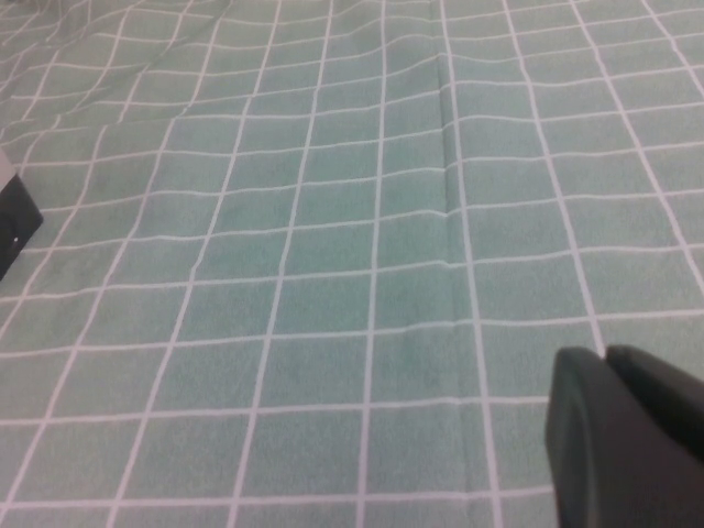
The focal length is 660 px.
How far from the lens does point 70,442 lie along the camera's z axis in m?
0.277

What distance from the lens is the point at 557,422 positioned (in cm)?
11.2

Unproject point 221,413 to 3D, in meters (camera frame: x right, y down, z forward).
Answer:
(-0.050, 0.058, 0.274)

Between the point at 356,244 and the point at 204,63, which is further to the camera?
the point at 204,63

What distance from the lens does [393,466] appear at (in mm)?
243

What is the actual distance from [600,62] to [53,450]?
0.379 metres

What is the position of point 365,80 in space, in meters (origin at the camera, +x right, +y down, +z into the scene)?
(0.016, -0.132, 0.462)

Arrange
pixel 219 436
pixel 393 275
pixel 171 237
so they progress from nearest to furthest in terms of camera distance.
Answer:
pixel 219 436, pixel 393 275, pixel 171 237

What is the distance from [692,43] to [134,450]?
0.402 metres

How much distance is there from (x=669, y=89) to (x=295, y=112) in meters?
0.228

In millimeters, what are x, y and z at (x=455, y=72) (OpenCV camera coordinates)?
(75, -133, 444)

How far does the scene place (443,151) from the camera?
1.254 ft

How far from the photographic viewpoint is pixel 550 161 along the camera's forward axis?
1.174 ft

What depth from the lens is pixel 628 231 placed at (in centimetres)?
31.0

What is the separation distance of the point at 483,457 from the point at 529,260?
10.5 cm

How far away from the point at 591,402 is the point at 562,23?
0.446m

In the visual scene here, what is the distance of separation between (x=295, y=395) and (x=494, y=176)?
16.5 cm

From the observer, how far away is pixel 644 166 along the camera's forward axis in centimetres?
34.1

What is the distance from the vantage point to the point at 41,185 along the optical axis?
0.430 m

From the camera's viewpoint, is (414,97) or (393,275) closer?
(393,275)

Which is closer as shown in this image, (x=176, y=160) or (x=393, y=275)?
(x=393, y=275)

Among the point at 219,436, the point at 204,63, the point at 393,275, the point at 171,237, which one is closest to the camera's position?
the point at 219,436

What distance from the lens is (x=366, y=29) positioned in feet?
1.699
